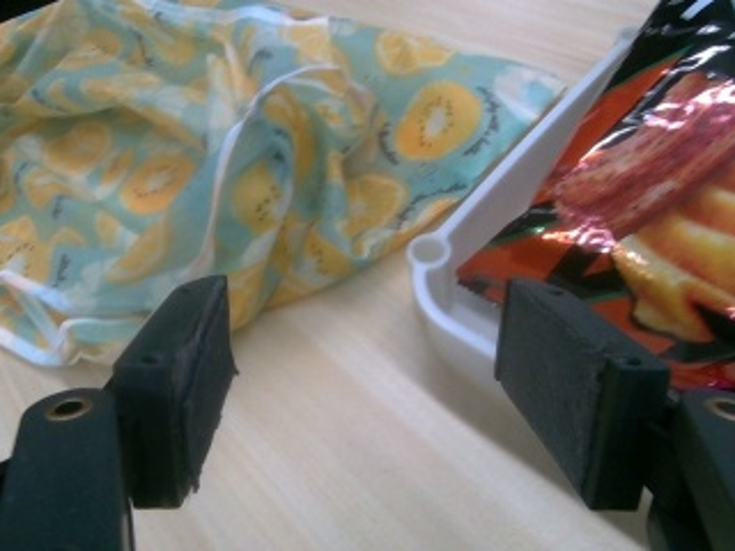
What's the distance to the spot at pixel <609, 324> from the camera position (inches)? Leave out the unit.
3.3

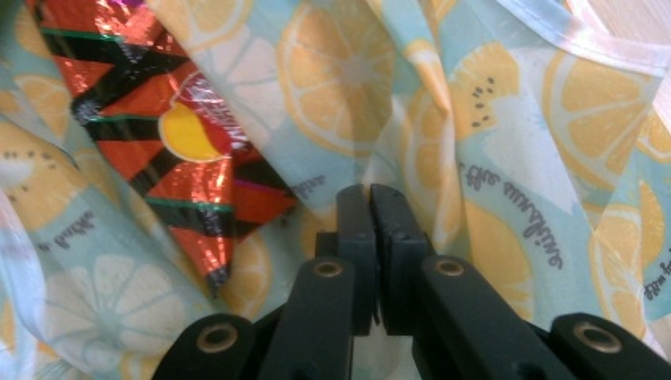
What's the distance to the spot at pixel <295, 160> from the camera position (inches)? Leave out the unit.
5.0

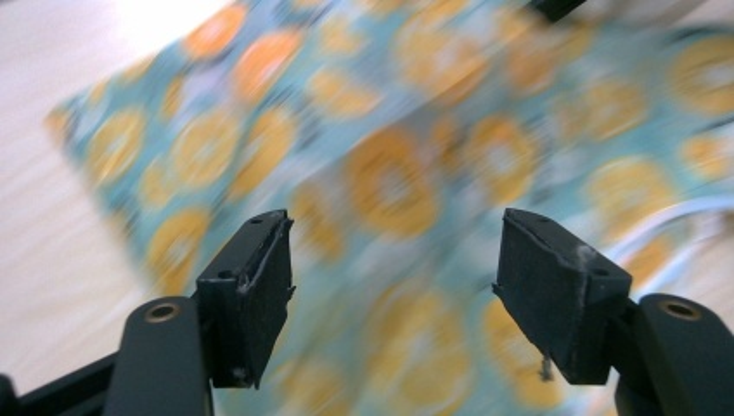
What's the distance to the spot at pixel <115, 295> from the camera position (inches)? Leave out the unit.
7.8

